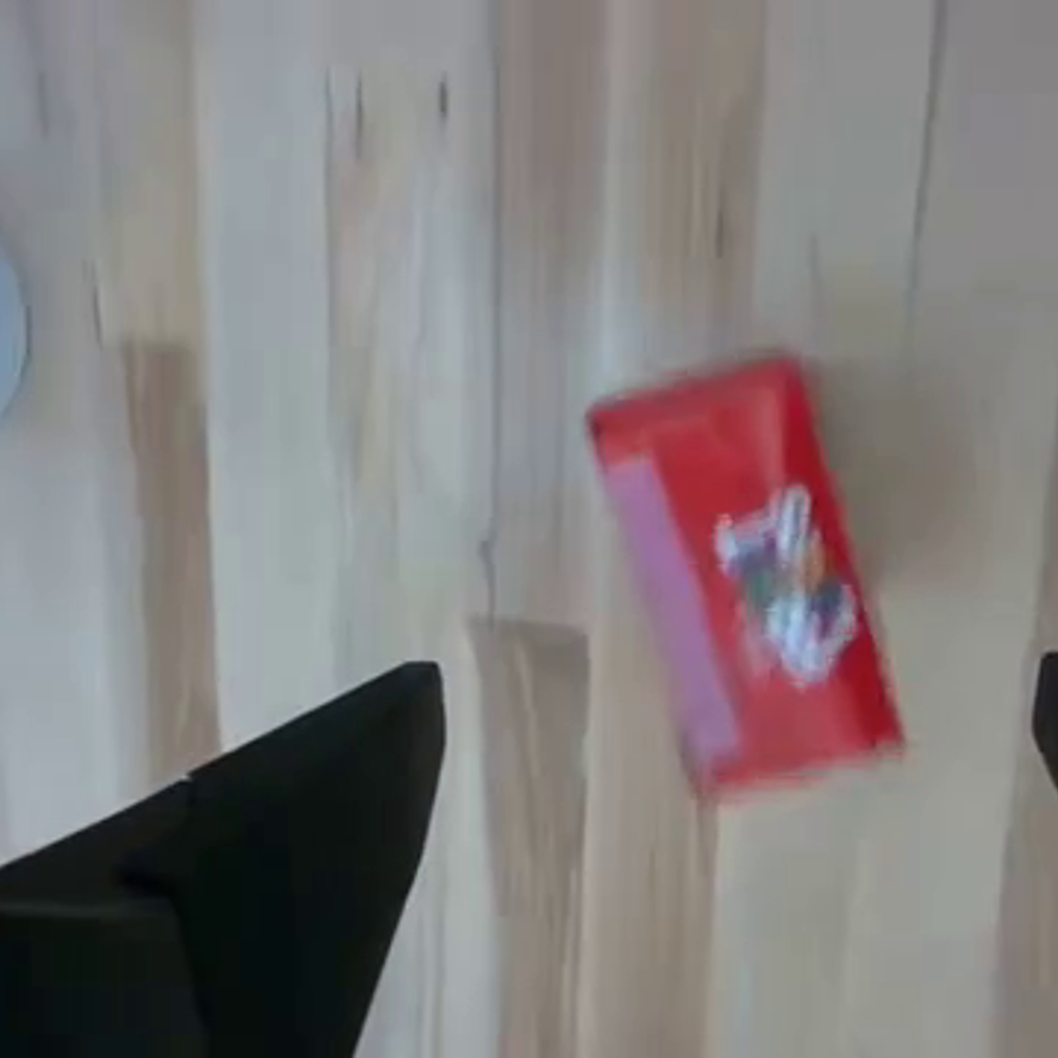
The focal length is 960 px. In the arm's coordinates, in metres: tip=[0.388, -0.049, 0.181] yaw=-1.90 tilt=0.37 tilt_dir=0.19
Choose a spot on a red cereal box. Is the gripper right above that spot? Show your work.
Red cereal box: pixel (747, 574)
Where the gripper would land: (775, 626)
Error right in the image ≈ -0.005 m
Error up in the image ≈ 0.010 m
Image right, in the arm's axes = (cos(yaw), sin(yaw)) = (cos(-1.90), sin(-1.90)) = (-0.323, -0.946)
Image up, in the arm's axes = (-sin(yaw), cos(yaw)) = (0.946, -0.323)
Move = error right × image right + error up × image up = -0.005 × (-0.323, -0.946) + 0.010 × (0.946, -0.323) = (0.011, 0.001) m
Target = tip + move = (0.388, -0.049) + (0.011, 0.001) = (0.399, -0.048) m
Distance to move = √(0.011² + 0.001²) = 0.011 m
Lined up (within 0.02 m)? 0.011 < 0.02, so yes
